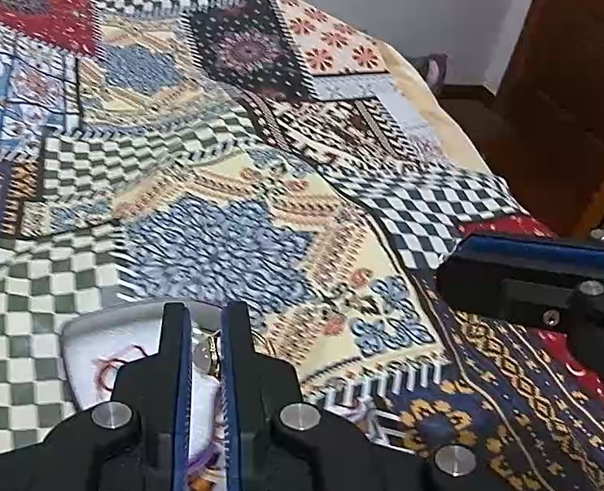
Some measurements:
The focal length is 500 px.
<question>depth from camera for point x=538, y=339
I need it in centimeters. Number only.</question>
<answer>32.8</answer>
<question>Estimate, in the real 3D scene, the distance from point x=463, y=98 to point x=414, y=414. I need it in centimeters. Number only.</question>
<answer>221.1</answer>
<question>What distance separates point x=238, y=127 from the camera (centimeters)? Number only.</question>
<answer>45.0</answer>
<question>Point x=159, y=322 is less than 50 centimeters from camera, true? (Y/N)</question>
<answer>Y.</answer>
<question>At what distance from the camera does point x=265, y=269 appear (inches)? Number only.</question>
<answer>13.0</answer>
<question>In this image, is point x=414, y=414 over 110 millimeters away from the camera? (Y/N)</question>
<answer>Y.</answer>
